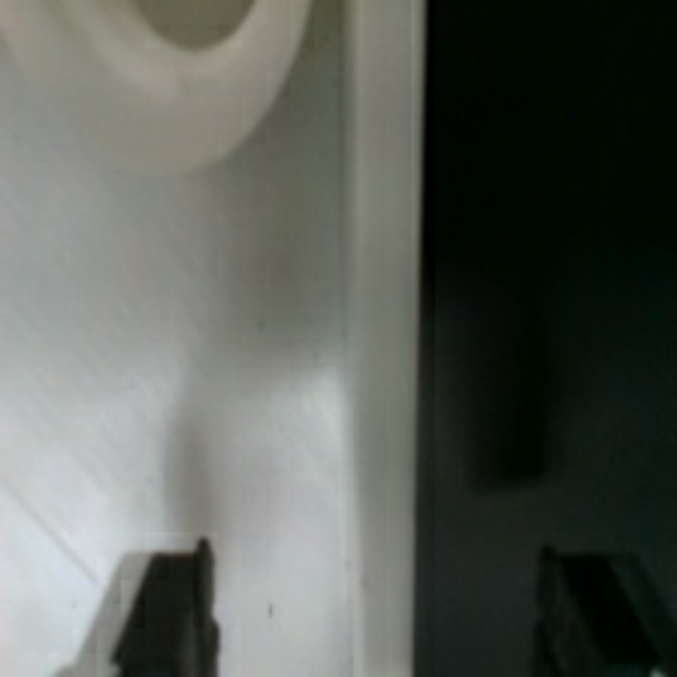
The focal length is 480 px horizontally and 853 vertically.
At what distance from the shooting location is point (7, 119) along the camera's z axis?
8.1cm

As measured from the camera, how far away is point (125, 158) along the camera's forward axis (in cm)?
7.8

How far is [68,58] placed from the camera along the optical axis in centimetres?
7.4

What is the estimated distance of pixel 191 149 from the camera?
0.258ft

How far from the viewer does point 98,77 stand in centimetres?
7.6

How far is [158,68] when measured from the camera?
0.077m

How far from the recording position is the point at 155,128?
78mm

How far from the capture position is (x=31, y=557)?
0.099 metres

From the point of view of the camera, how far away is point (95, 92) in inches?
2.99
